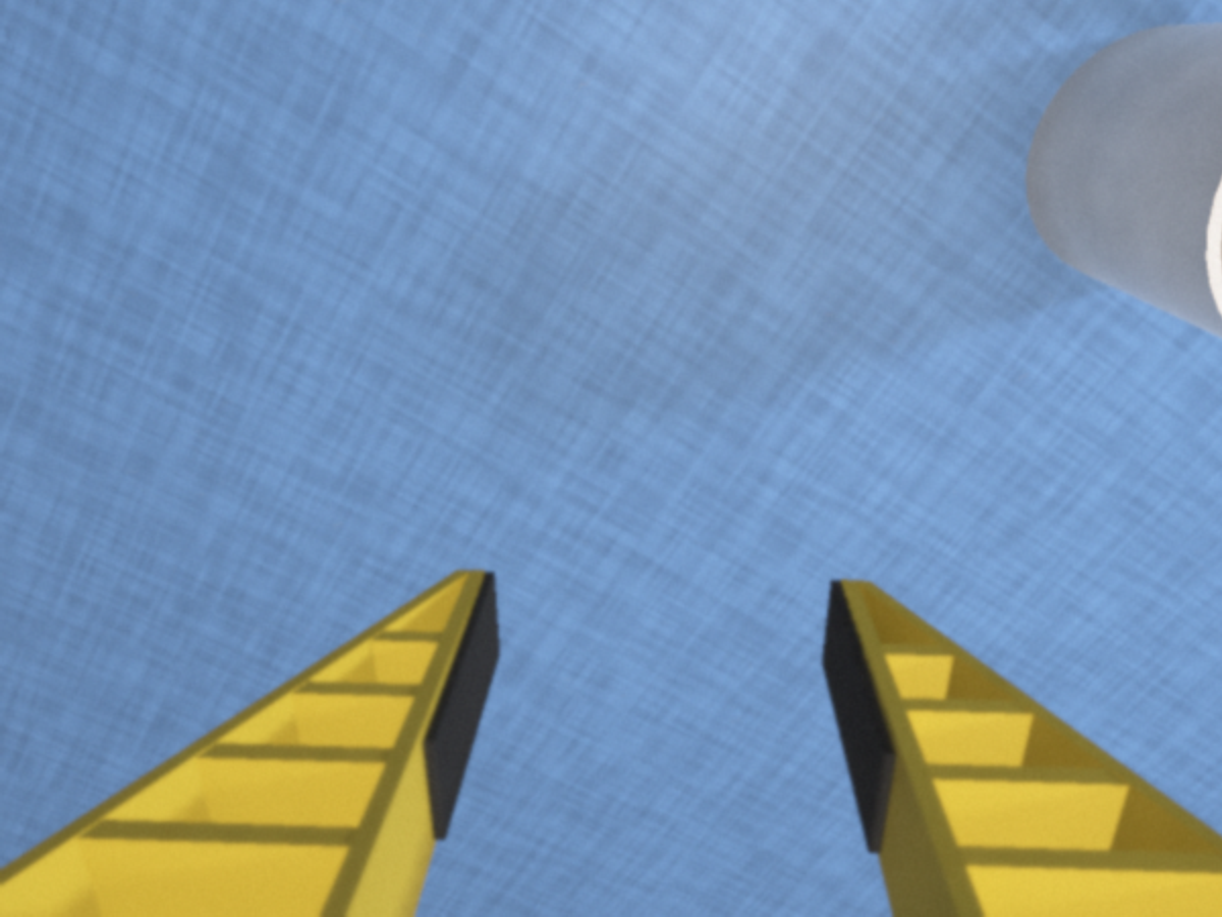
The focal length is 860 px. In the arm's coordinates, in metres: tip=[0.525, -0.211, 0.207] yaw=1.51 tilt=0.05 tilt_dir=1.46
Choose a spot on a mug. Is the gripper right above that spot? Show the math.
Mug: pixel (1172, 172)
Going straight down, the gripper lands at: (640, 277)
Offset right in the image ≈ 0.122 m
Offset up in the image ≈ 0.043 m
Image right, in the arm's axes = (cos(yaw), sin(yaw)) = (cos(1.51), sin(1.51)) = (0.061, 0.998)
Image up, in the arm's axes = (-sin(yaw), cos(yaw)) = (-0.998, 0.061)
Move = offset right · image right + offset up · image up = 0.122 · (0.061, 0.998) + 0.043 · (-0.998, 0.061) = (-0.035, 0.124) m
New position = tip + move = (0.525, -0.211) + (-0.035, 0.124) = (0.490, -0.087) m
Length of the move = √((-0.035)² + 0.124²) = 0.129 m
Lined up (within 0.02 m)? 0.129 ≥ 0.02, so no
